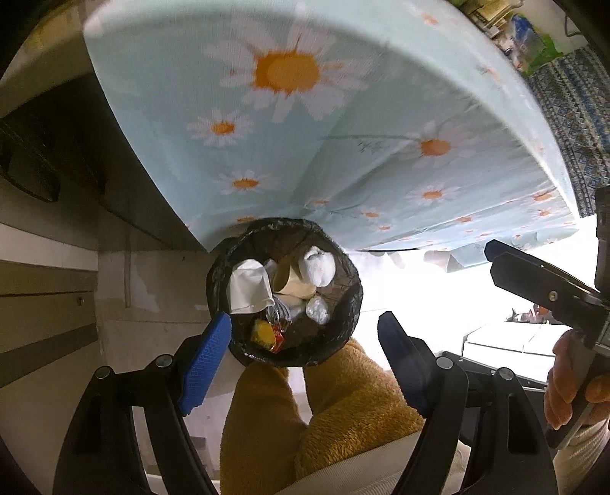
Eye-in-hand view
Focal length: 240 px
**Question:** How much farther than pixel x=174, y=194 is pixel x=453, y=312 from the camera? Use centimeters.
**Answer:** 101.8

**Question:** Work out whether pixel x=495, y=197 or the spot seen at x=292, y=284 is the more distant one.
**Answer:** spot seen at x=292, y=284

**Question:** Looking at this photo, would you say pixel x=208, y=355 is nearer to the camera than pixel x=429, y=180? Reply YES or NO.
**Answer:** YES

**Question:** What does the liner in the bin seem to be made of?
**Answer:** It seems to be made of thin black plastic.

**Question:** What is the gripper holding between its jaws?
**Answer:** Nothing, the jaws are open

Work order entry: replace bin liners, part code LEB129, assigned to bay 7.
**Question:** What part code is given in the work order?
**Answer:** LEB129

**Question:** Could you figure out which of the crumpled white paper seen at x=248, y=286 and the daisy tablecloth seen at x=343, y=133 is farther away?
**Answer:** crumpled white paper

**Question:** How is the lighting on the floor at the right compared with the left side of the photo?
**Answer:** Much brighter, almost washed out

